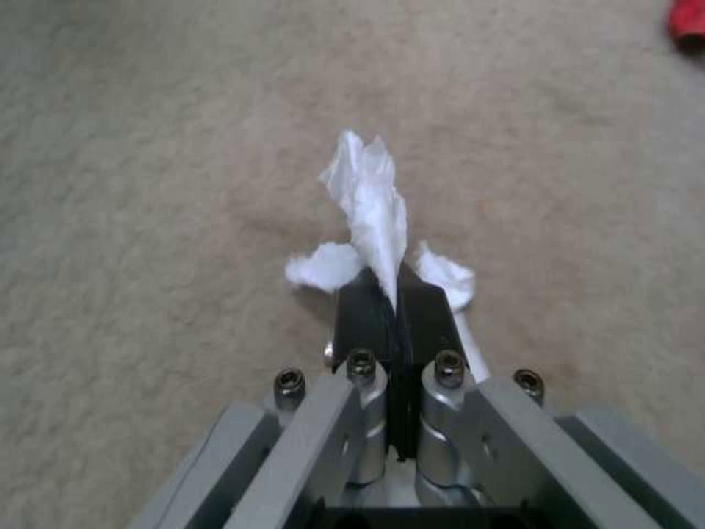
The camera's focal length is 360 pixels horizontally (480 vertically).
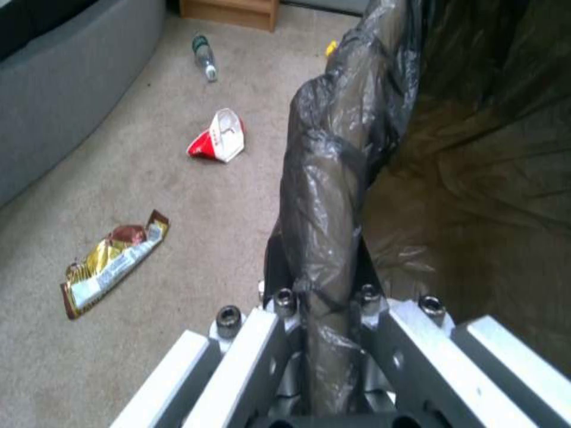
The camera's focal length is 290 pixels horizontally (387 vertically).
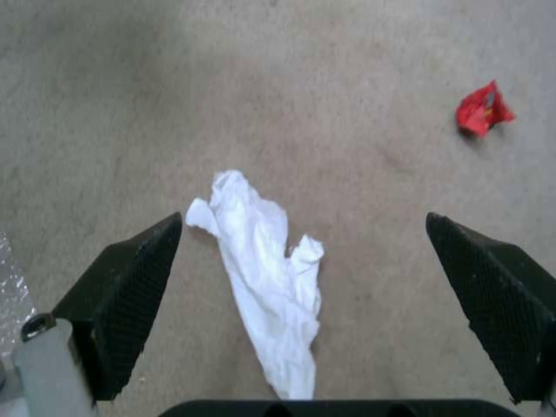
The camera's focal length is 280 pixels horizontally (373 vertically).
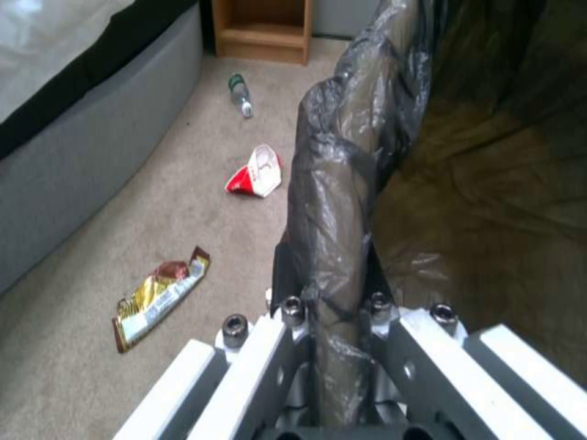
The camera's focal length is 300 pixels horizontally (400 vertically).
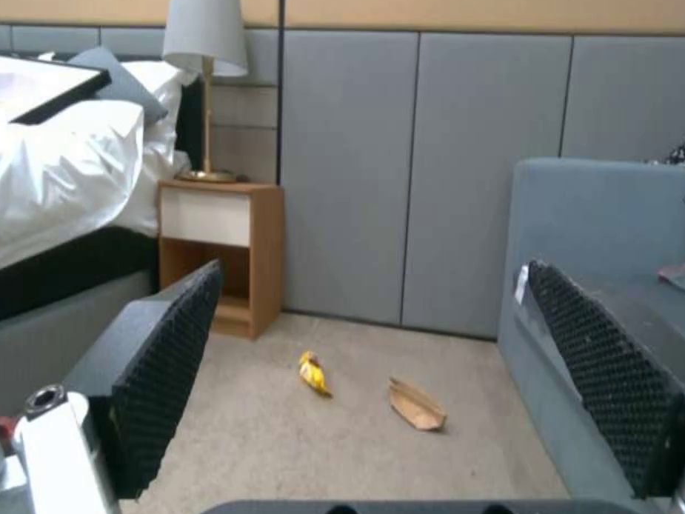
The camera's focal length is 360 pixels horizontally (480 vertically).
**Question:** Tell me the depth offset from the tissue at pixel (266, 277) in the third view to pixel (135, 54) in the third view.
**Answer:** 69 millimeters.

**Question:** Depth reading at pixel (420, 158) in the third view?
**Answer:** 303 millimeters.

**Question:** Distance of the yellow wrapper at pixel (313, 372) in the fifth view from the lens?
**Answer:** 1019 millimeters.

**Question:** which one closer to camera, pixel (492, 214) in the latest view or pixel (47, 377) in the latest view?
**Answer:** Pixel (47, 377) in the latest view.

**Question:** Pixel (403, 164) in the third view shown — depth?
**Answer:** 296 millimeters.

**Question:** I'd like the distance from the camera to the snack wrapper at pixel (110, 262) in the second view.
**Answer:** 485 millimeters.

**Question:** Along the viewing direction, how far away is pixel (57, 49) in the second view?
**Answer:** 572 millimeters.

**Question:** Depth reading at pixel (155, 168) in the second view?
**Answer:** 668 millimeters.

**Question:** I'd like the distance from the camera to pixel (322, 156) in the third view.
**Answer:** 285 millimeters.

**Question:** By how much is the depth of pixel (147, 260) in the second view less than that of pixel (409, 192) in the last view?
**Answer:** 871 millimeters.

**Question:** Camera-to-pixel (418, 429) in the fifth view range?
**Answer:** 891 millimeters.

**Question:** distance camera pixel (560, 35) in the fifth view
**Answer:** 1241 millimeters.

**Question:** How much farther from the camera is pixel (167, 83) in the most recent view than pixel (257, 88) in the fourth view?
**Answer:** 266 millimeters.

